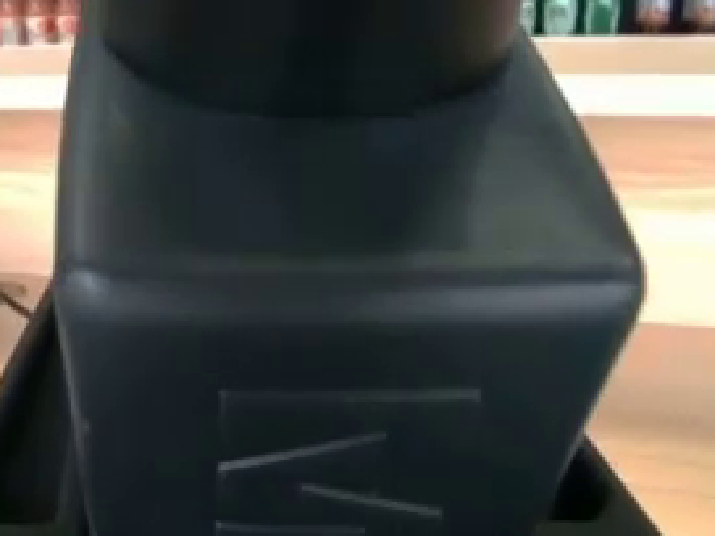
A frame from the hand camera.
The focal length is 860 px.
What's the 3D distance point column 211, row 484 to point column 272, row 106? 0.028m
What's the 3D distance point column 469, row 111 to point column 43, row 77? 0.476m
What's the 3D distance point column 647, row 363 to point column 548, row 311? 0.495m
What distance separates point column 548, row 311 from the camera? 0.056m
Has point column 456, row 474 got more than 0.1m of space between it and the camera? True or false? false
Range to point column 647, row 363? 0.525m
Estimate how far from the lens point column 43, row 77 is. 0.489m
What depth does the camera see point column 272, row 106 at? 0.061m
